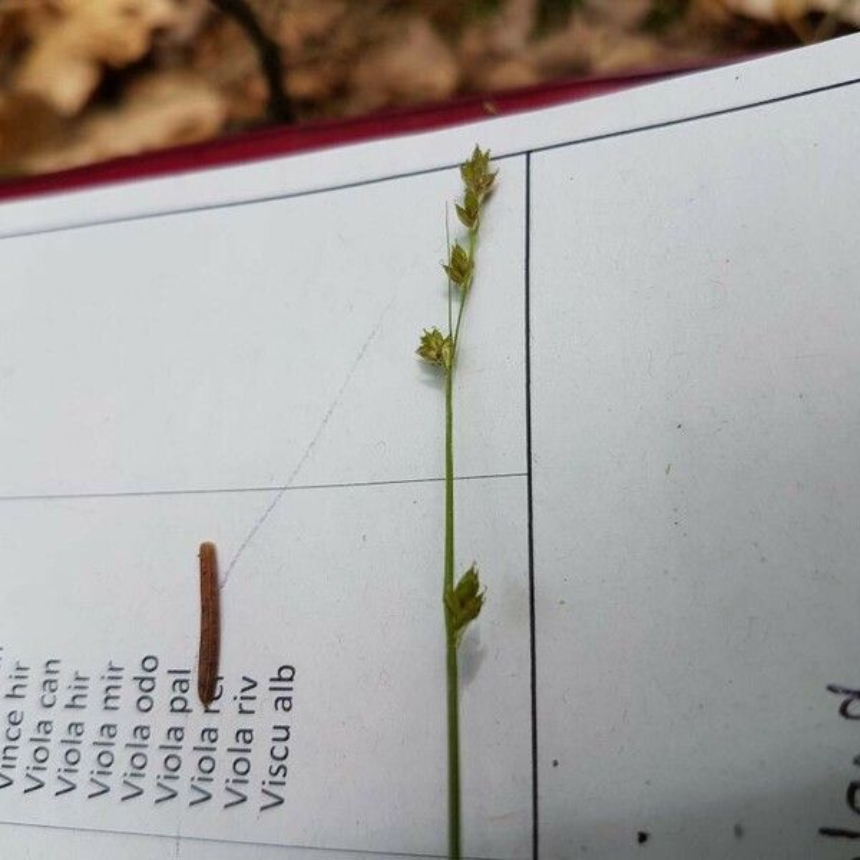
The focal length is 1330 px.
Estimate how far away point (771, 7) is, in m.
0.176
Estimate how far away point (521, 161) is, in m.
0.168
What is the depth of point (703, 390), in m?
0.154
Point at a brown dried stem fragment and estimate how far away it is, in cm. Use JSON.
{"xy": [208, 625], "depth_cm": 15.9}
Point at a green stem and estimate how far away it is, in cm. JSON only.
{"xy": [450, 637], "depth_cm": 14.8}
